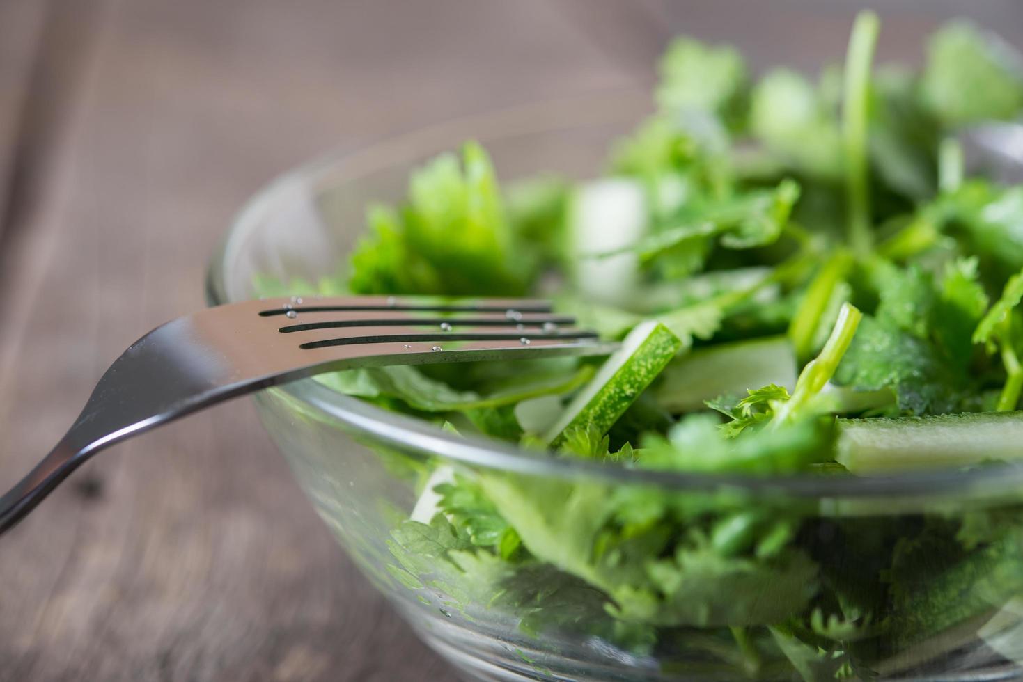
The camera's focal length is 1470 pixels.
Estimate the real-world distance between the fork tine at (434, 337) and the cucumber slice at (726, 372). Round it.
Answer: 5 centimeters
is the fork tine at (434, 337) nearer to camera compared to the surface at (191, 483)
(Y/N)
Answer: Y
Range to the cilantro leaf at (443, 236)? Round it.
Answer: 29 centimeters
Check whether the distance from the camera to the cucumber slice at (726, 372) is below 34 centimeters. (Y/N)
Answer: Y
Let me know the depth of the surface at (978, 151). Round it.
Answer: 33 centimeters
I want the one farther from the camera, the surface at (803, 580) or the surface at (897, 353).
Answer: the surface at (897, 353)
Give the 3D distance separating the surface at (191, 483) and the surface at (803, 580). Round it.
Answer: 15 centimeters
